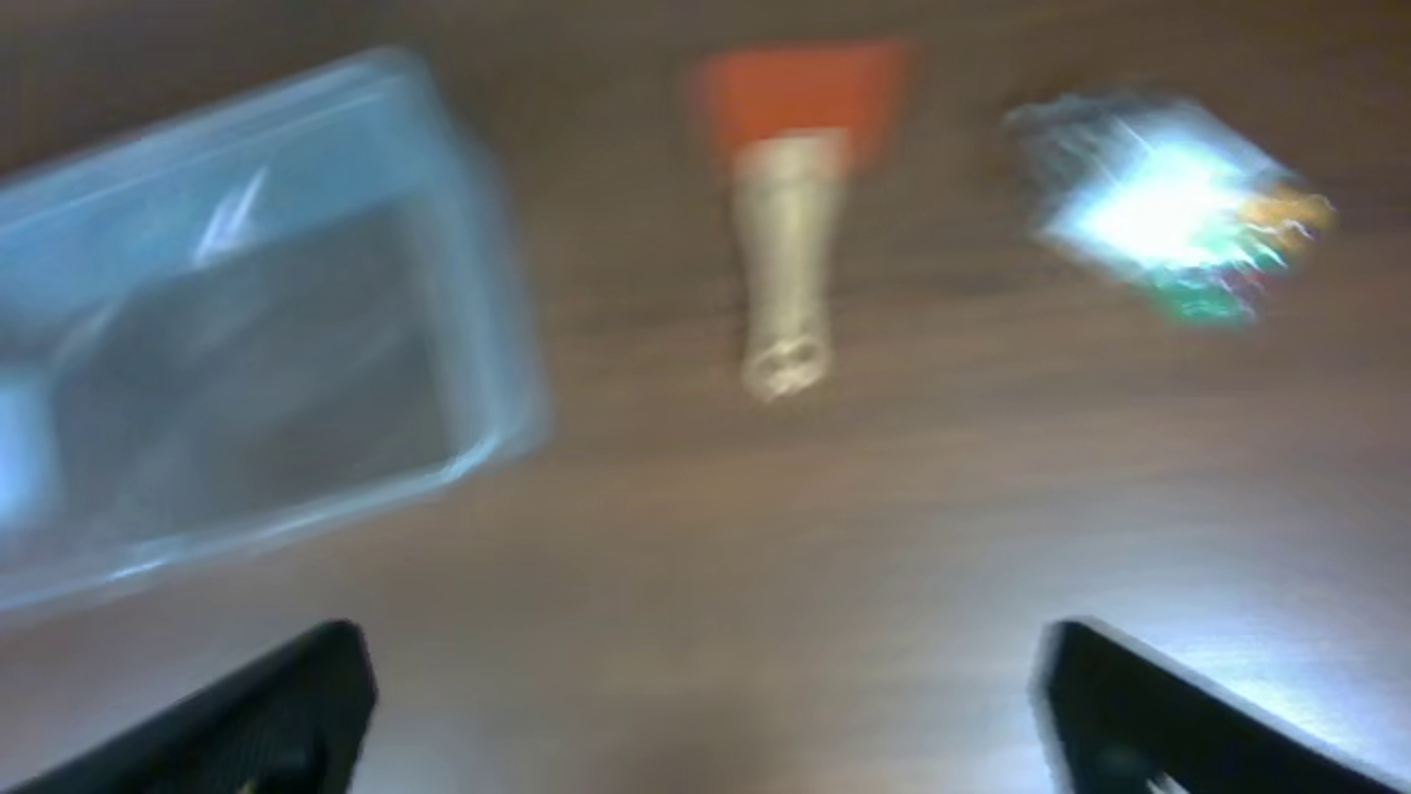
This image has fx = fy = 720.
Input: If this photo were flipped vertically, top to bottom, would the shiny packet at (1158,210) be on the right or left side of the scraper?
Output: right
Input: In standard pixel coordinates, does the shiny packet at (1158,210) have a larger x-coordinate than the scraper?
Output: yes
